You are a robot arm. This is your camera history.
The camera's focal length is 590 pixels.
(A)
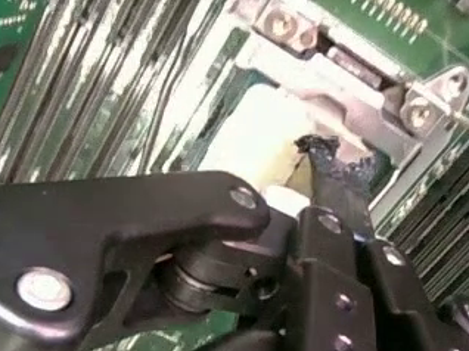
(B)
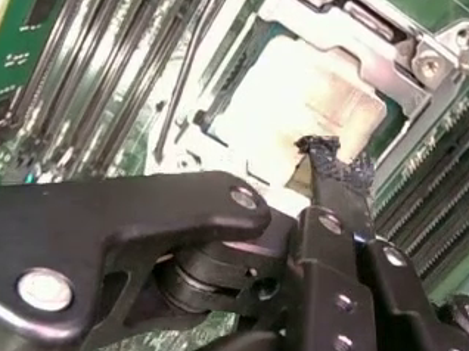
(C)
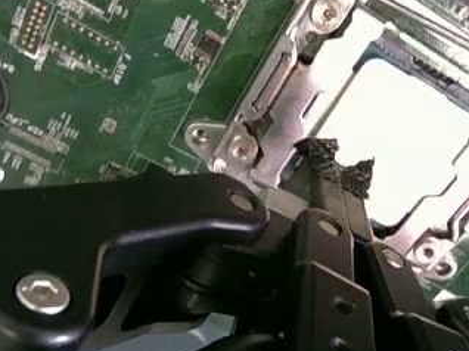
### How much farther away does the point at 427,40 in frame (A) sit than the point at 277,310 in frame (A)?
Roughly 6.0 cm.

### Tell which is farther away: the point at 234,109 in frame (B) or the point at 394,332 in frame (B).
The point at 234,109 in frame (B).

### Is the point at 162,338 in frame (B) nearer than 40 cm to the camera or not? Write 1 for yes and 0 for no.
1

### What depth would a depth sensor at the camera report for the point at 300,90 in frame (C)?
Roughly 16.5 cm.

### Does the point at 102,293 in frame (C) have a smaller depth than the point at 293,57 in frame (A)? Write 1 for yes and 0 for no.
1

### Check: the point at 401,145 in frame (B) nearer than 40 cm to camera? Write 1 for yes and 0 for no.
1

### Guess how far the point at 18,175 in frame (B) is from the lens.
Roughly 19.0 cm.

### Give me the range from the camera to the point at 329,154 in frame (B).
Roughly 16.1 cm.

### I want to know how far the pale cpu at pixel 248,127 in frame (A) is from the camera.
Roughly 16.7 cm.

